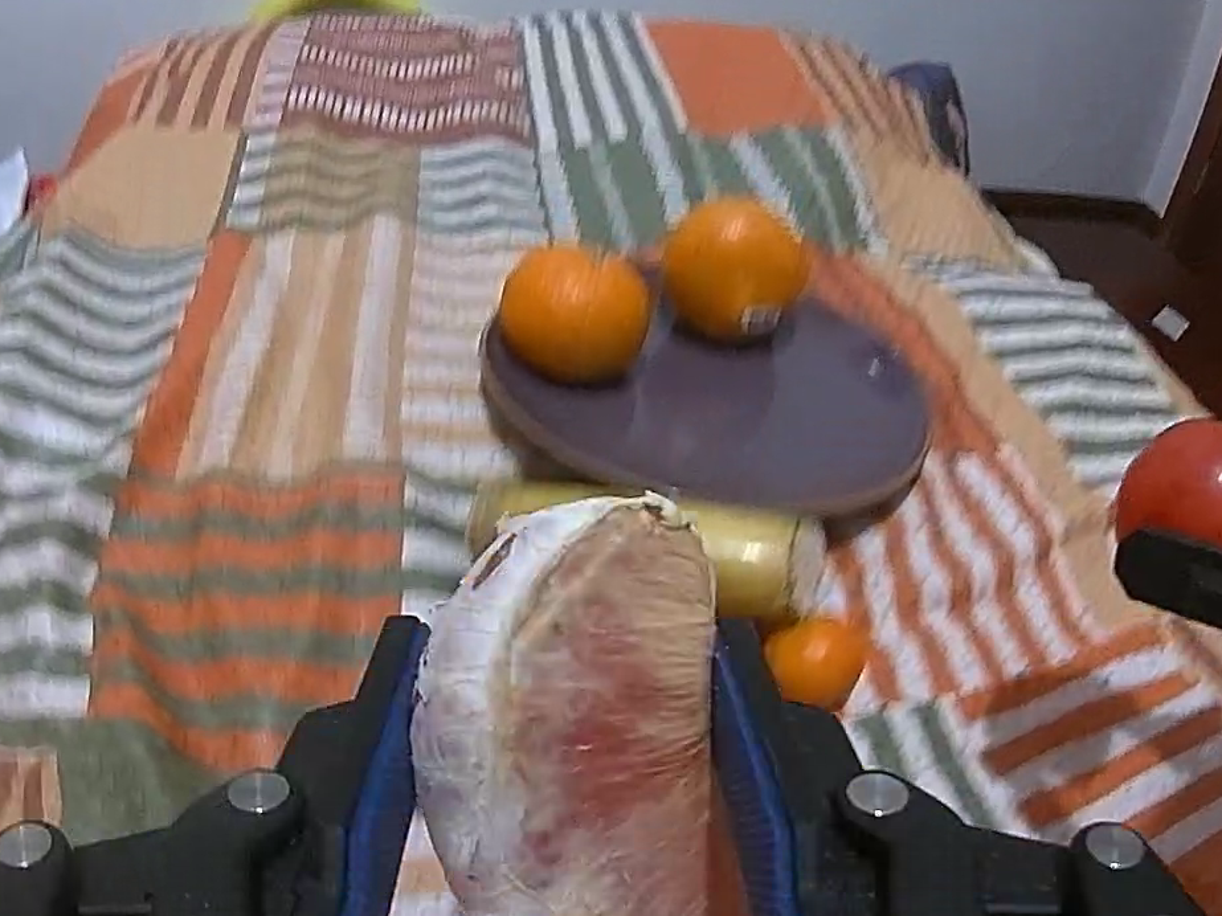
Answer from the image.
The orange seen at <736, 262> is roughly 0.062 m across.
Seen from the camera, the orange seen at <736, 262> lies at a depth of 0.355 m.
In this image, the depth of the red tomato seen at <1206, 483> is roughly 0.146 m.
